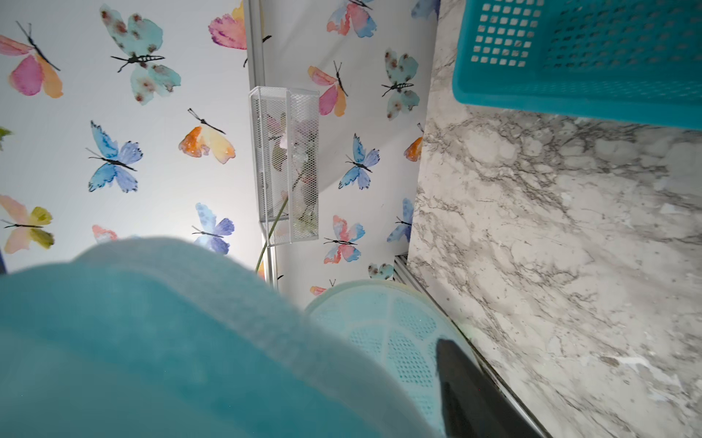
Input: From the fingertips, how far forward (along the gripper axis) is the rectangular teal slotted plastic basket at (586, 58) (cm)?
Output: 26.5 centimetres
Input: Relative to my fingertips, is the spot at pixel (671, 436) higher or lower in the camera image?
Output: Lower
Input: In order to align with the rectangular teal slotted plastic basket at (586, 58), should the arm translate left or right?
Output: Right
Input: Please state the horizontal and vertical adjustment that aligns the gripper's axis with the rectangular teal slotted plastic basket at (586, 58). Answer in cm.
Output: Right by 26.4 centimetres, up by 11.5 centimetres
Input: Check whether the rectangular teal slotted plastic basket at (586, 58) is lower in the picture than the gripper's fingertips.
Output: No
